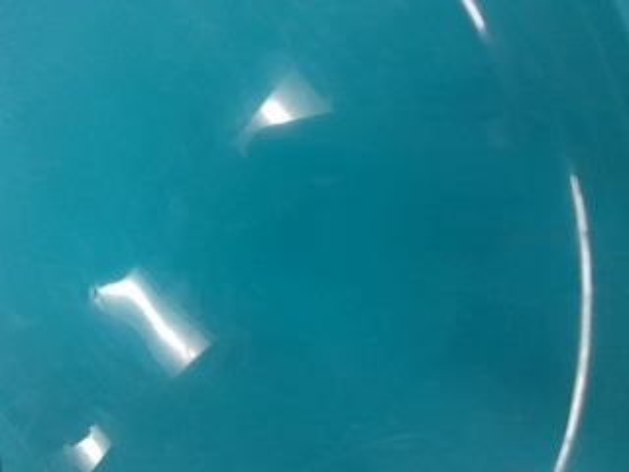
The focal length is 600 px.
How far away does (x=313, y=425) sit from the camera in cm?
9.0

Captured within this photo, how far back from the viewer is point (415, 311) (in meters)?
0.079

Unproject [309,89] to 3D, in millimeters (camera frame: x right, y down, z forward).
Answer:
(-2, -18, 76)

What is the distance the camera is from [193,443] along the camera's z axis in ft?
0.328

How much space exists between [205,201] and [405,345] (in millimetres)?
35

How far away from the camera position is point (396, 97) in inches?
2.86

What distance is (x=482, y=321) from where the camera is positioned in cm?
7.6

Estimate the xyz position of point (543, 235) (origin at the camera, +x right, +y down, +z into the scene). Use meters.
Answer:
(0.026, 0.000, 0.071)

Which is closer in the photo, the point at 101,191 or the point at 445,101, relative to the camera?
the point at 445,101

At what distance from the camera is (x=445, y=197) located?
7.4cm

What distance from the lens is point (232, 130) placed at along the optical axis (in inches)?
3.22

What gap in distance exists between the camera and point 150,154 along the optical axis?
88mm

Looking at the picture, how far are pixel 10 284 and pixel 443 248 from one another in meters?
0.076

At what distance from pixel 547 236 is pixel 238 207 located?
0.135ft

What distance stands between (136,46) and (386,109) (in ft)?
0.120

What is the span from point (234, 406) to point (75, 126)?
0.162 feet

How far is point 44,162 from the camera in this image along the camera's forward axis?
95 mm

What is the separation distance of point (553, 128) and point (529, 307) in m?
0.022

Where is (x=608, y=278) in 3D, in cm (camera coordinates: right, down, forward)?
(3.2, 0.5, 6.9)

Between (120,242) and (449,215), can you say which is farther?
(120,242)

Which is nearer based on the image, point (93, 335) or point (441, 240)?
point (441, 240)
